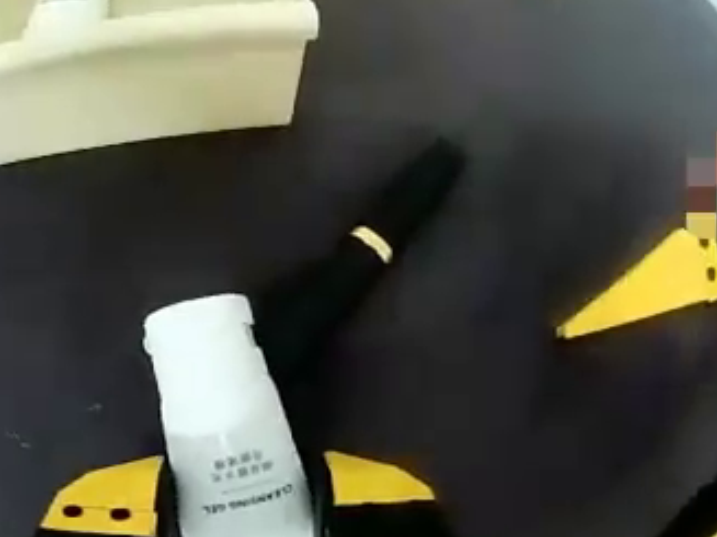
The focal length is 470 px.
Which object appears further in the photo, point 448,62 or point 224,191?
point 448,62

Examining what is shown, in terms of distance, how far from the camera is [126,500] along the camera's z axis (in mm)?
78

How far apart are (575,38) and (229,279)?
0.30 meters

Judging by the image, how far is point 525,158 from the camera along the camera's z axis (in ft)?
0.72

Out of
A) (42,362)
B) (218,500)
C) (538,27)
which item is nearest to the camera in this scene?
(218,500)

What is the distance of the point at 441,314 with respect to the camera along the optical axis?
17.8 centimetres

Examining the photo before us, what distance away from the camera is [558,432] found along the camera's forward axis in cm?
17.0

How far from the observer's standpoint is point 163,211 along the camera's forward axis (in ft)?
0.55

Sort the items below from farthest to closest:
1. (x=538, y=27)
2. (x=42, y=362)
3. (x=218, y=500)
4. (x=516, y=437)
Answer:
(x=538, y=27)
(x=516, y=437)
(x=42, y=362)
(x=218, y=500)

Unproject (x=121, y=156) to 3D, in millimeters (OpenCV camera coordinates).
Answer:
(-98, -48, 173)

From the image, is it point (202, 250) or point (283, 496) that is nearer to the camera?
point (283, 496)

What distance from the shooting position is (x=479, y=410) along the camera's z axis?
167mm

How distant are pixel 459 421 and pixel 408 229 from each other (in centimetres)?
7.5

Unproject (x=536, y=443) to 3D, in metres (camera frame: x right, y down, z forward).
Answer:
(0.075, 0.068, 0.167)

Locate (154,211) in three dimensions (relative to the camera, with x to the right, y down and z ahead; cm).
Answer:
(-7.9, -2.2, 16.7)

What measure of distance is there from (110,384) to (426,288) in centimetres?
12.2

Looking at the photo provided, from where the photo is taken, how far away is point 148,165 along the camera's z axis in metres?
0.17

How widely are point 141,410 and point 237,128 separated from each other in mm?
123

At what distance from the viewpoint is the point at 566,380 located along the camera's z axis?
0.590 ft

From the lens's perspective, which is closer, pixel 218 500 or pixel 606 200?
pixel 218 500

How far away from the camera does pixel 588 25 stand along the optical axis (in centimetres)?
30.2

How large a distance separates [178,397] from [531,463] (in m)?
0.14

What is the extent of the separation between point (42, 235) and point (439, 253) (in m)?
0.16
